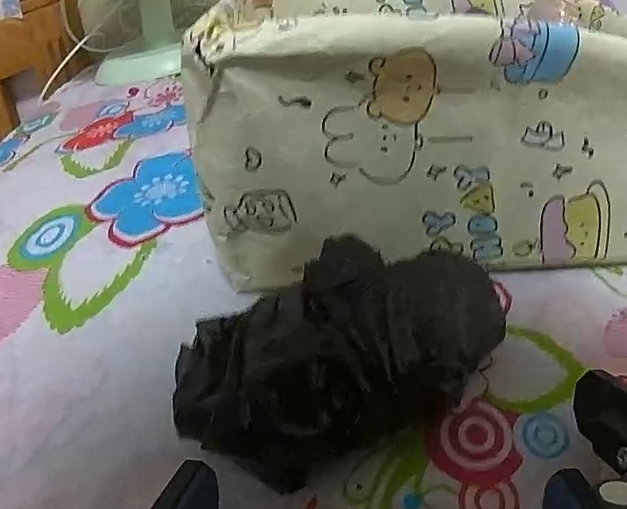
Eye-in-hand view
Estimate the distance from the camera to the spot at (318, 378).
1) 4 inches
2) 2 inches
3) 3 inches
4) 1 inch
1
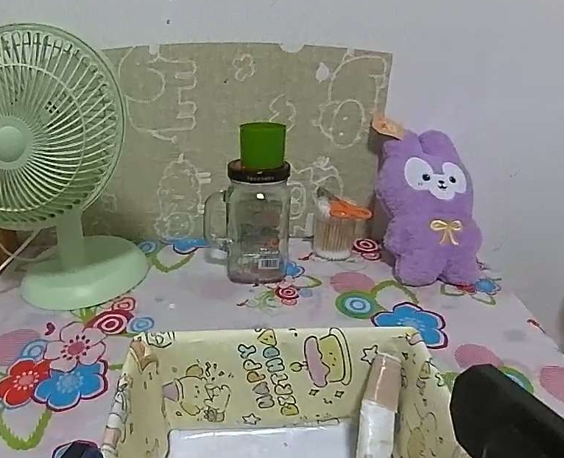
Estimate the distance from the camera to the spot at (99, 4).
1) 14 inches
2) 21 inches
2
